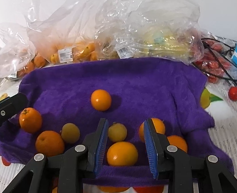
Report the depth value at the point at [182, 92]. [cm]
18.9 cm
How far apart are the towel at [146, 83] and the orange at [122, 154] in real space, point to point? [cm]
15.0 cm
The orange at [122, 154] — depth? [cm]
13.8 cm
